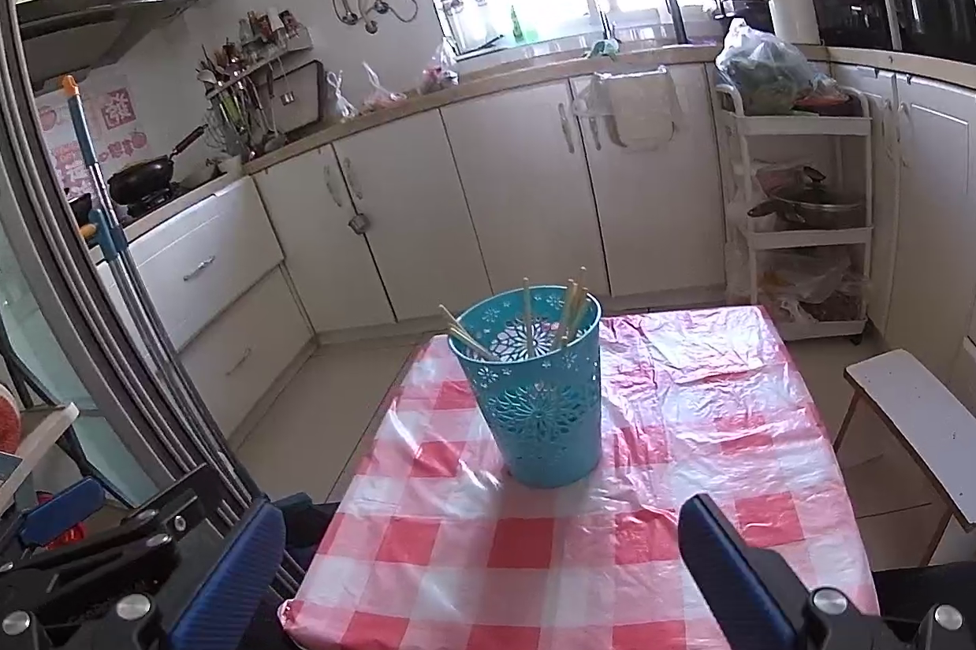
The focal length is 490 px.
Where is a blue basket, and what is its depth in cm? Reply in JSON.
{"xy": [542, 404], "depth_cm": 38.9}
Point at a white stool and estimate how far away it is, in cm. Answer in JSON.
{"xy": [892, 372], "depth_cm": 60.8}
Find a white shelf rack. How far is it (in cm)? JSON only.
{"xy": [739, 127], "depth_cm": 84.4}
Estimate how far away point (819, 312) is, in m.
1.046
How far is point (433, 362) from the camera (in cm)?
69.4
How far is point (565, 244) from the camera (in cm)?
137.4
